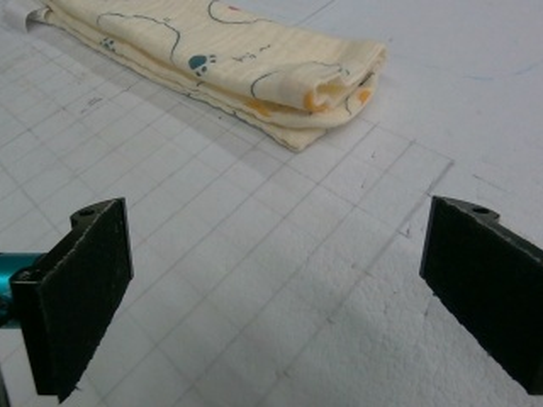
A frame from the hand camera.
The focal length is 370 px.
1. Which one is more distant from the lens: the spot at pixel (538, 27) or the spot at pixel (248, 343)?
The spot at pixel (538, 27).
2. What distance is there between the spot at pixel (411, 384) and the spot at pixel (248, 343)?
5.2 centimetres.
3. Please tell me the depth of the spot at pixel (146, 173) as seen from the camera.
17.7 centimetres.
4. How far into the scene is the spot at pixel (440, 384), counting from the camera?
11.8 centimetres.
5. What's the camera depth reading for the spot at pixel (411, 384)?
11.8 centimetres.
